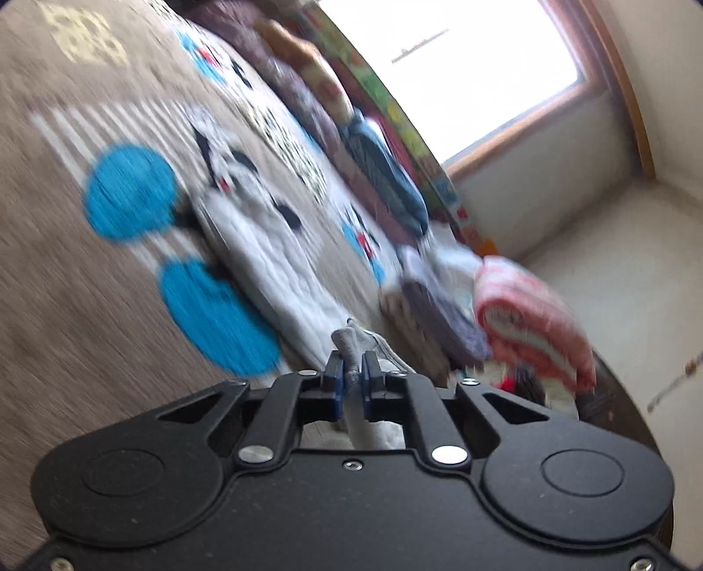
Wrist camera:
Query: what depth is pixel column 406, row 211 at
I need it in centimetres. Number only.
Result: 132
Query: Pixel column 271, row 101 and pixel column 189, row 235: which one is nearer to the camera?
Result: pixel column 189, row 235
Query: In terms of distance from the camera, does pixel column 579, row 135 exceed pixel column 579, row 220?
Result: nope
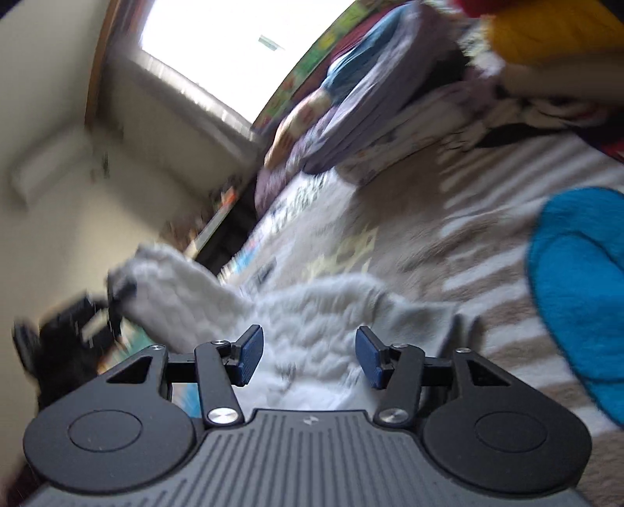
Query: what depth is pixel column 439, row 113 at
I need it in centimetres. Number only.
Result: 26
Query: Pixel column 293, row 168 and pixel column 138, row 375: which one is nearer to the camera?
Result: pixel column 138, row 375
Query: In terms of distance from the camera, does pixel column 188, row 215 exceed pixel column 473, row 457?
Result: yep
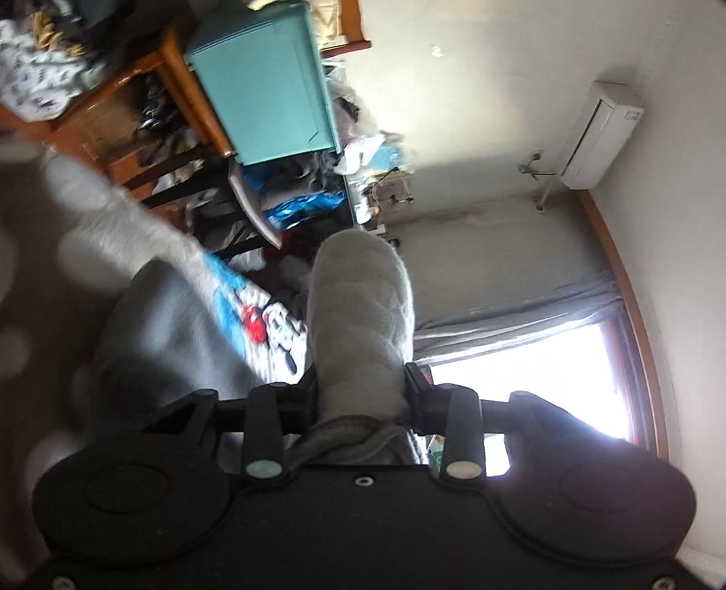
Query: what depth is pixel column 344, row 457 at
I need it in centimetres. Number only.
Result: 9
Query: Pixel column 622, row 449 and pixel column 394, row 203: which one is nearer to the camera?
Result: pixel column 622, row 449
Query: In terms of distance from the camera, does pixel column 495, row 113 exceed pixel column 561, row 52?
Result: yep
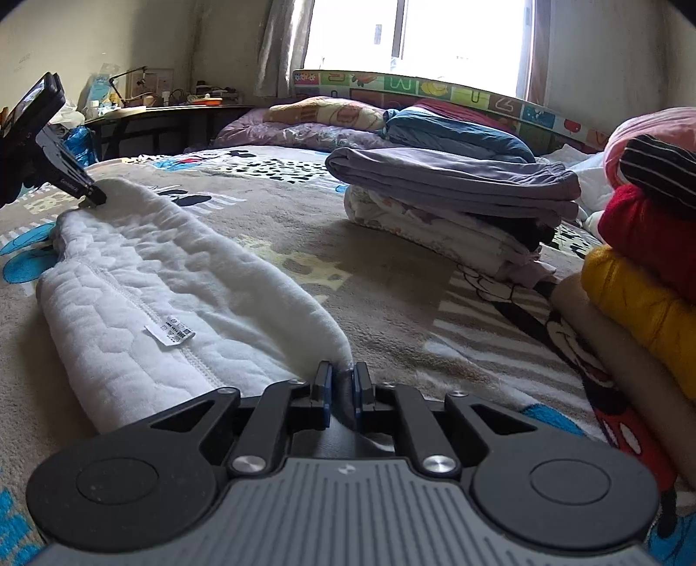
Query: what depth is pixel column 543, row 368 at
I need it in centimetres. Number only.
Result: 19
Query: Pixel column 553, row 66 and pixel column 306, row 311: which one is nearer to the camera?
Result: pixel column 306, row 311
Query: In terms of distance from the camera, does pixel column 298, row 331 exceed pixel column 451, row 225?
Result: nope
